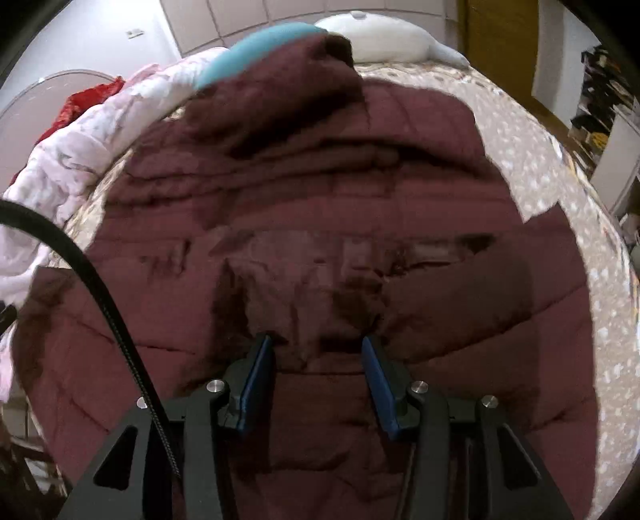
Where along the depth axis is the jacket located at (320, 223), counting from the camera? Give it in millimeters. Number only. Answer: 157
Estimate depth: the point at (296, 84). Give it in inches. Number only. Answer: 6
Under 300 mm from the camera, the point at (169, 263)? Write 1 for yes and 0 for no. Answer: 1
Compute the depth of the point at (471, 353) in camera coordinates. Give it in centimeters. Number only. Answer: 9
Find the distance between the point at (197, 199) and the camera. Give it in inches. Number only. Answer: 8
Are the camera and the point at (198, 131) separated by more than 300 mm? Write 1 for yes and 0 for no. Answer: 0
